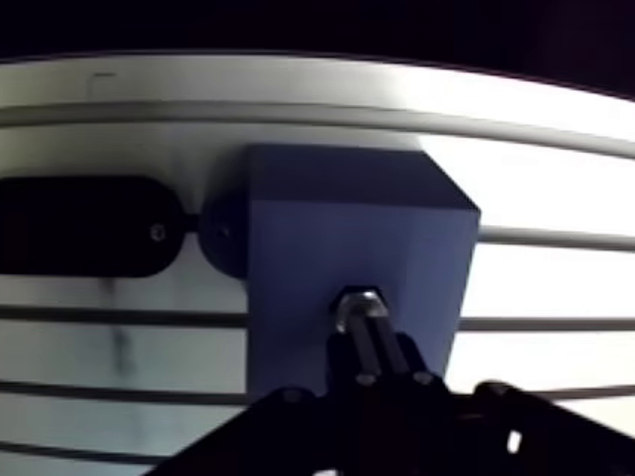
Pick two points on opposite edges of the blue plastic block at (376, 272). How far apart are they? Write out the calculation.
Real size ≈ 7.4 cm
Opposite edges: (247, 270), (468, 274)
Size in pixels = √((468 − 247)² + (274 − 270)²) = 221 px
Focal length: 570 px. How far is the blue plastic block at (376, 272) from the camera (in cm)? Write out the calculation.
Depth = focal length × real size ÷ size in pixels = 570 × 7.4 ÷ 221 = 19.1 cm
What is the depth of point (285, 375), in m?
0.201
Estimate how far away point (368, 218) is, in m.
0.175
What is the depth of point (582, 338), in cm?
28.3
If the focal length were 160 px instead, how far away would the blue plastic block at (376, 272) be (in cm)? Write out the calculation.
Depth = focal length × real size ÷ size in pixels = 160 × 7.4 ÷ 221 = 5.4 cm
